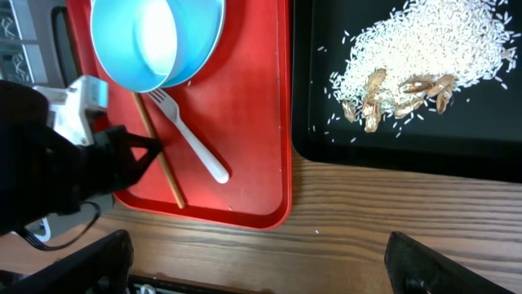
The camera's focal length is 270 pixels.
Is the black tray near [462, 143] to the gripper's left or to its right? Right
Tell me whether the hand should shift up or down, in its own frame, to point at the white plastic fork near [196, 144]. Down
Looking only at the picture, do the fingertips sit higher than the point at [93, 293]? Yes
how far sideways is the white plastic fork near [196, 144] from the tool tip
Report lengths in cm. Left by 8.3 cm
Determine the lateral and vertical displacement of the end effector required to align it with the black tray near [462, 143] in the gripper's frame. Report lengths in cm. Right by 19.4 cm, down by 3.0 cm
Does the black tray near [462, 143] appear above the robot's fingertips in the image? Yes
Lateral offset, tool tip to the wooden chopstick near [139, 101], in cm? Left by 16.7 cm
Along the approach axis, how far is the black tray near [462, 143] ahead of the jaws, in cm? Approximately 15.9 cm
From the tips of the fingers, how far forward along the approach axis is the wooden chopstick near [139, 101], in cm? Approximately 28.4 cm
